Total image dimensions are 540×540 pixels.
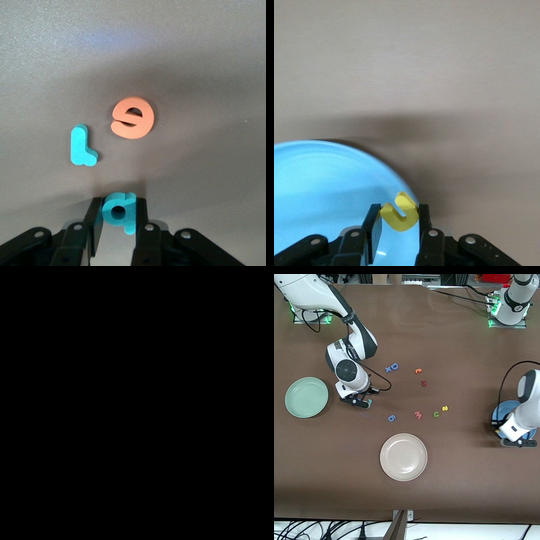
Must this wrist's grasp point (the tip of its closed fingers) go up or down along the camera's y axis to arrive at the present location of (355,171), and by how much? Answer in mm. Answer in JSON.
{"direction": "up", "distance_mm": 27}

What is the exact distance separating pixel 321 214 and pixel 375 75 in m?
0.144

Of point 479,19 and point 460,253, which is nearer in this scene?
point 460,253

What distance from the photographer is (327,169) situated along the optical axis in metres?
0.203

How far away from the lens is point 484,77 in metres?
0.206

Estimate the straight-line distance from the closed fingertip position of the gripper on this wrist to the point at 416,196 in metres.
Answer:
0.059

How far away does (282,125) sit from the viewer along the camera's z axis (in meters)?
0.201

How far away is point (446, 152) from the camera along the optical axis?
0.216 m

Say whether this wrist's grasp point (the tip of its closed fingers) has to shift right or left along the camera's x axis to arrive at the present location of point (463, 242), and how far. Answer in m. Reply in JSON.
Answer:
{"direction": "right", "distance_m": 0.034}

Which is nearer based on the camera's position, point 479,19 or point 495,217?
point 479,19

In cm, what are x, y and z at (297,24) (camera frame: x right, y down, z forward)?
(-9.5, -9.4, 18.9)

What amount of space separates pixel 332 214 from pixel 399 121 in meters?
0.112

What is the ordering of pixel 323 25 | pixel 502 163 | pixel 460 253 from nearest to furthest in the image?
1. pixel 460 253
2. pixel 323 25
3. pixel 502 163

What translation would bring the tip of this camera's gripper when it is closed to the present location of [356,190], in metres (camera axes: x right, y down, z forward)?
(-0.043, -0.008, 0.045)

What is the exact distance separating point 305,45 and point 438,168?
0.169 m

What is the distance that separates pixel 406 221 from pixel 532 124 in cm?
16.3

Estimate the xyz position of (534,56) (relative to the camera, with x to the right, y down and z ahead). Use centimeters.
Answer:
(12.5, -7.5, 20.5)

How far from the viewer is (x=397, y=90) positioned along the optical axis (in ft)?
0.666

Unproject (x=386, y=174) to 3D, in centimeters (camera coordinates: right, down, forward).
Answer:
(-1.8, 3.8, 19.3)

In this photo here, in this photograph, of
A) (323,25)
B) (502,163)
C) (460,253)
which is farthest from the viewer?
(502,163)

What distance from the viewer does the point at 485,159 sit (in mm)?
220

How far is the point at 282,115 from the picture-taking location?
200mm

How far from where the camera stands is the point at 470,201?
0.226 meters

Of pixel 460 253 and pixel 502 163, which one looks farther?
pixel 502 163

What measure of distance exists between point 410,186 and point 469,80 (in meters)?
0.120

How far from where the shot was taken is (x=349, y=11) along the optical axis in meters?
0.189

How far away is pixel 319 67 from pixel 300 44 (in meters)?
0.024
